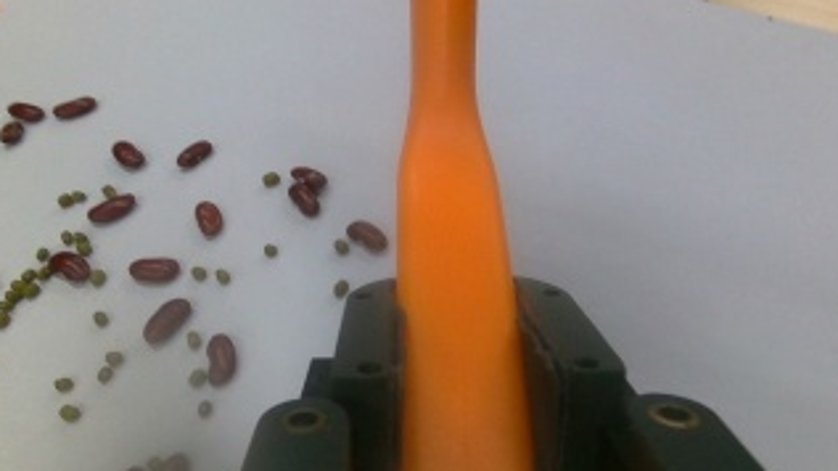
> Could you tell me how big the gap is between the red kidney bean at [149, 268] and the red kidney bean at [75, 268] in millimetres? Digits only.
15
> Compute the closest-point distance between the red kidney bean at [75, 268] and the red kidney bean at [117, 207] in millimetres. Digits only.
16
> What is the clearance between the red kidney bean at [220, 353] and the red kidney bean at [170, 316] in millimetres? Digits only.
13
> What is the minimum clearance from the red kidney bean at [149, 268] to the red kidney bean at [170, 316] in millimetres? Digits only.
11
